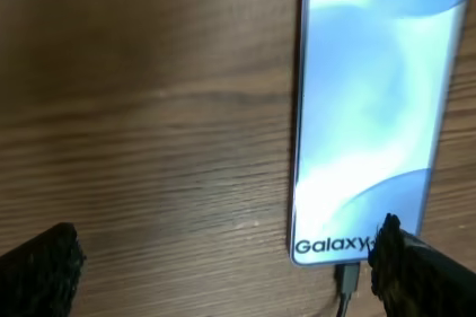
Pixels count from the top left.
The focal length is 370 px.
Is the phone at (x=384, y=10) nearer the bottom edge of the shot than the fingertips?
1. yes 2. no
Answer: 2.
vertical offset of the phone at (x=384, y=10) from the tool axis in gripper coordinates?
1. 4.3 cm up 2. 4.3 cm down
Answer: 1.
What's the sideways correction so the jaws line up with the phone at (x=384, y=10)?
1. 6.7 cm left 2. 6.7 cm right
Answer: 2.
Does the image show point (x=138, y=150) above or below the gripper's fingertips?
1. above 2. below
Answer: 1.
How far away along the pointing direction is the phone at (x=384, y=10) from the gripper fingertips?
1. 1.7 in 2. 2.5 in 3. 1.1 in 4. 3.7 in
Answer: 4.
